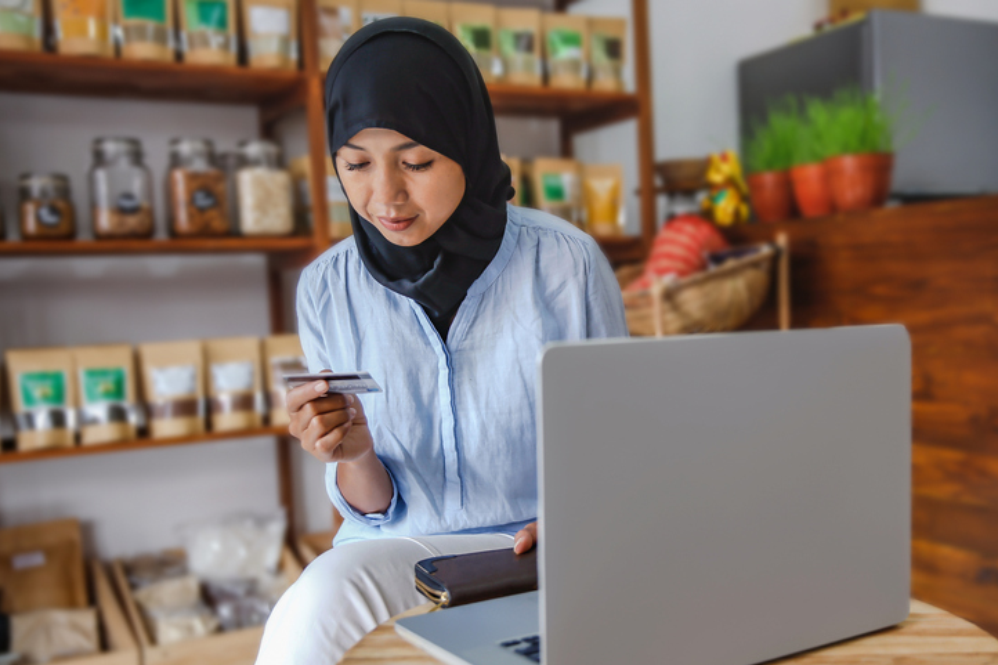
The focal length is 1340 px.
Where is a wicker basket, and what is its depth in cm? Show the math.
Location: (709, 295)
Edges: (625, 315), (788, 275)
Size in pixels = √((788 - 625)² + (315 - 275)²) = 168 px
Real size ≈ 34.4 cm
Distance from the camera = focal length × real size / size in pixels = 1340 × 34.4 / 168 = 274.4 cm
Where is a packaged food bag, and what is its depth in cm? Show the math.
Location: (42, 397)
Edges: (36, 349), (49, 447)
Size in pixels = √((49 - 36)² + (447 - 349)²) = 99 px
Real size ≈ 19.3 cm
Distance from the camera = focal length × real size / size in pixels = 1340 × 19.3 / 99 = 261.2 cm
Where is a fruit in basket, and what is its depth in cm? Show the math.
Location: (679, 250)
Edges: (625, 291), (712, 226)
Size in pixels = √((712 - 625)² + (291 - 226)²) = 109 px
Real size ≈ 23.2 cm
Distance from the camera = focal length × real size / size in pixels = 1340 × 23.2 / 109 = 285.2 cm
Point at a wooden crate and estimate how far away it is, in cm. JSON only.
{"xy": [192, 664], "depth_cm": 263.9}
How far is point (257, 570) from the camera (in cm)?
295.0
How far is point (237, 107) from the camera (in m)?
2.99
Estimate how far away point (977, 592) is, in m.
2.51
